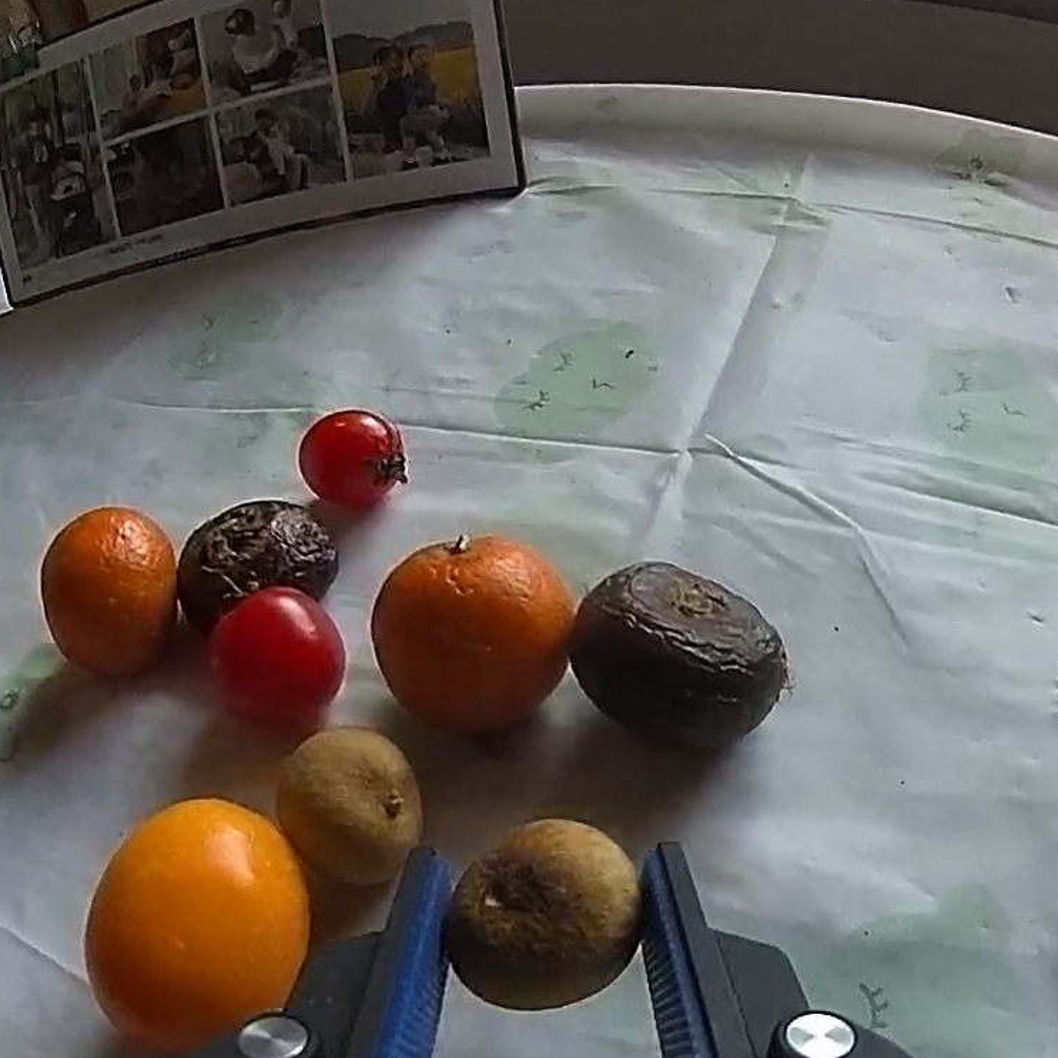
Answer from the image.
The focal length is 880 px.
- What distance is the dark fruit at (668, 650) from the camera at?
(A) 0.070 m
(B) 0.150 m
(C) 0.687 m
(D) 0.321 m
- B
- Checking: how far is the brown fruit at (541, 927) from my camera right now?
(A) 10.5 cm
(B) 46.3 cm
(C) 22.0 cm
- A
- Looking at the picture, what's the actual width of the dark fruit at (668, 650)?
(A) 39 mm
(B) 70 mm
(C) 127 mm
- A
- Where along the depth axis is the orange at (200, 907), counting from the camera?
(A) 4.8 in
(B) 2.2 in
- A
